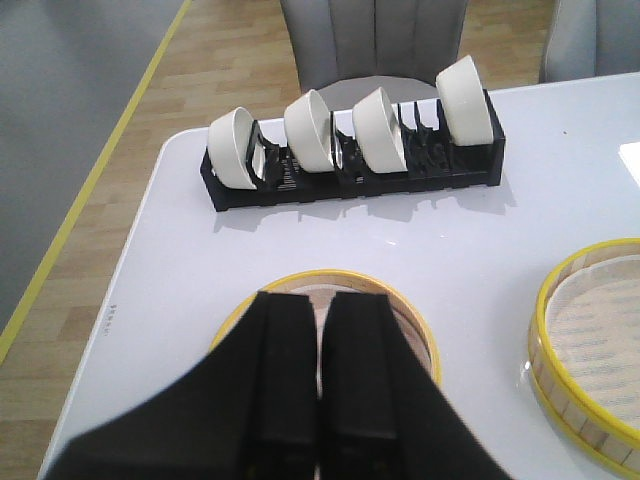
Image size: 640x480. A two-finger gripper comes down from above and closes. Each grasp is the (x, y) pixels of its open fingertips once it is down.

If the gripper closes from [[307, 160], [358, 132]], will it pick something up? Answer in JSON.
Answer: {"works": false, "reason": "slips"}

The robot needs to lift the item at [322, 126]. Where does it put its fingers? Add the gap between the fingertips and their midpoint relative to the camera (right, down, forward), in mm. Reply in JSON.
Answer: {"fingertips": [[278, 123], [329, 100]], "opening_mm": 83, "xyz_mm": [-23, -150, 693]}

